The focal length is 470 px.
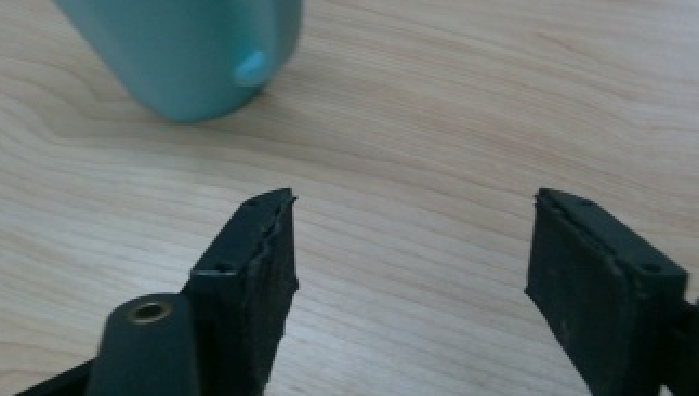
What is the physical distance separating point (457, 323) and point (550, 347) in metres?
0.03

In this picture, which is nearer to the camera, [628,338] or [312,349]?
[628,338]

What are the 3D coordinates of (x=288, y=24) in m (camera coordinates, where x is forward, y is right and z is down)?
(0.159, -0.020, -0.058)

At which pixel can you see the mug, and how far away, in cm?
[169,20], 16.6 cm

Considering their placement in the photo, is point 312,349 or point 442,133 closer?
point 312,349

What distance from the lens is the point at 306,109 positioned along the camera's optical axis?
212mm

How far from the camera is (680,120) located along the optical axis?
18.8 cm

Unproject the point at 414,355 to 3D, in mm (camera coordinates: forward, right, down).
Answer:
(146, 20, 49)

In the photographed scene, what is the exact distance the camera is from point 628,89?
200 millimetres

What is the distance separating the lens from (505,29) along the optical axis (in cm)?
23.1

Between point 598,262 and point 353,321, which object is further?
point 353,321

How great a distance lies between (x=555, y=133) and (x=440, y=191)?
5.7 cm

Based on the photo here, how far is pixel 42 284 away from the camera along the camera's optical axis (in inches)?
6.89

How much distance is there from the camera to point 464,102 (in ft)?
0.67

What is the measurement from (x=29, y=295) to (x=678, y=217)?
0.23 metres

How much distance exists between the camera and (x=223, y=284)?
0.07m

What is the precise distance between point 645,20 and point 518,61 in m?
0.07

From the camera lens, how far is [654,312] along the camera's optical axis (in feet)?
0.22
